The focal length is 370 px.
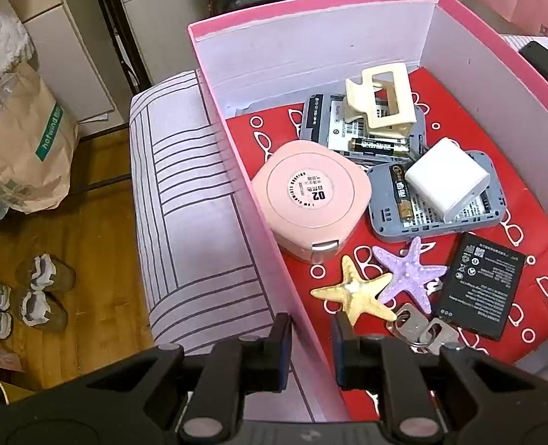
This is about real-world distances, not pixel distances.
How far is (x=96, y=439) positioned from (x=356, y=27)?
29.6cm

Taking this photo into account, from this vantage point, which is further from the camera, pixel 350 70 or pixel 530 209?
pixel 350 70

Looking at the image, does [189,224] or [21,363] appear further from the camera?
[21,363]

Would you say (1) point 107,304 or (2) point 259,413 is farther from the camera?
(1) point 107,304

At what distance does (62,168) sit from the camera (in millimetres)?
898

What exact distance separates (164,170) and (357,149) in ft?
0.517

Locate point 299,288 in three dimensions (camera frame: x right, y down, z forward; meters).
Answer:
(0.016, 0.042, 0.233)

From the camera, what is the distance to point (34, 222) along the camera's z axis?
1102 mm

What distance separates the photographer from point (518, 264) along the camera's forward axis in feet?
0.676

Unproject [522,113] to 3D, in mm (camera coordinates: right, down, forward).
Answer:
(177, -81, 216)

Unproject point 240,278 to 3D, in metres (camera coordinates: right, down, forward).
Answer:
(-0.023, 0.038, 0.249)

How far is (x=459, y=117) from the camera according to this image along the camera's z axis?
0.904ft

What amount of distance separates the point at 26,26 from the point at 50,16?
8.3 centimetres

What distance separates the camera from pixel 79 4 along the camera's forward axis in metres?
0.849

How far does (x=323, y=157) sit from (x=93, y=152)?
118.5 centimetres

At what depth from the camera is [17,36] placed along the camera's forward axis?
0.745 metres

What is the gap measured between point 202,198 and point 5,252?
1193 millimetres

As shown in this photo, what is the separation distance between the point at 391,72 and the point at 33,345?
3.765ft

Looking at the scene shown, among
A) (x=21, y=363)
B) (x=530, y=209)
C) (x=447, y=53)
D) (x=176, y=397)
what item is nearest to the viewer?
(x=176, y=397)

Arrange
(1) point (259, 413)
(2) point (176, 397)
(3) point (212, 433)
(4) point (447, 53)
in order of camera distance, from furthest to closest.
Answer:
1. (4) point (447, 53)
2. (1) point (259, 413)
3. (2) point (176, 397)
4. (3) point (212, 433)

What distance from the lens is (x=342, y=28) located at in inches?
10.03

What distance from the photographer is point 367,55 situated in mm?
282

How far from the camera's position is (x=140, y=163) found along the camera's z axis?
31.8 centimetres
